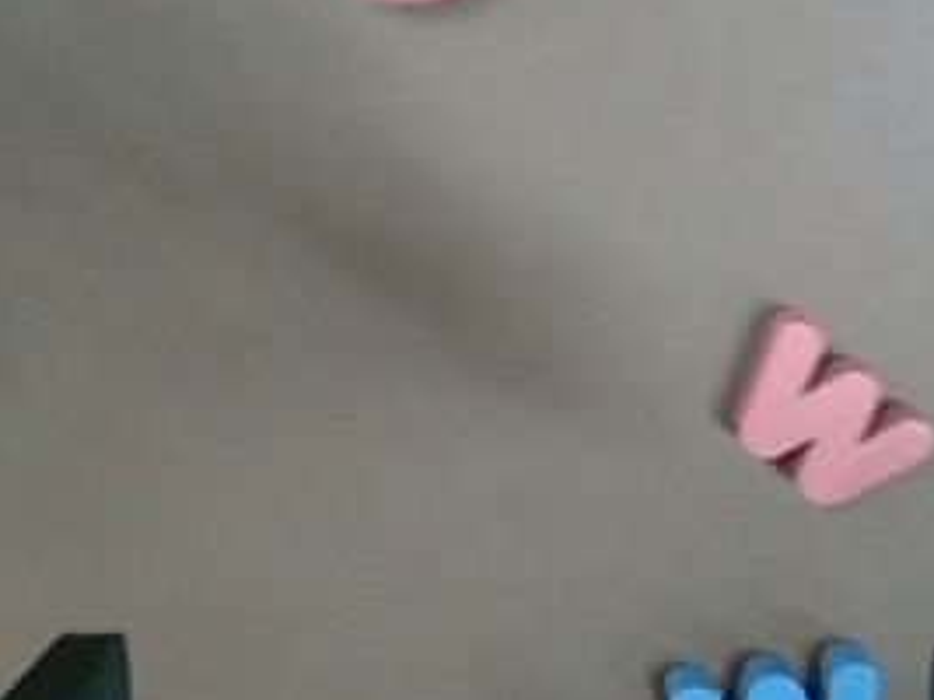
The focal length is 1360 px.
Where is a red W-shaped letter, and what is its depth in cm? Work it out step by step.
Position in the image: (806, 411)
Edges: (753, 363), (885, 478)
Size in pixels = sqrt((885 - 753)^2 + (478 - 363)^2) = 175 px
Physical size: about 3.2 cm
Distance = focal length * physical size / size in pixels = 1360 * 3.2 / 175 = 24.9 cm
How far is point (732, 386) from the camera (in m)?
0.241
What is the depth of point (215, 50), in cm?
22.3
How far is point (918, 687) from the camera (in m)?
0.255
